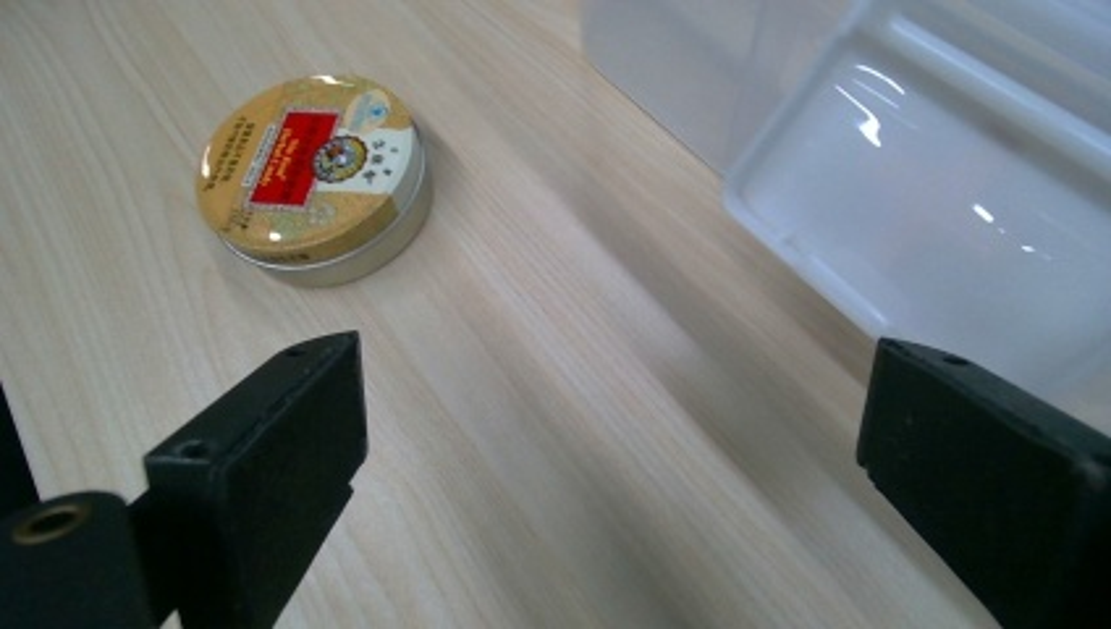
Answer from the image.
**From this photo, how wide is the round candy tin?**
My estimate is 67 millimetres.

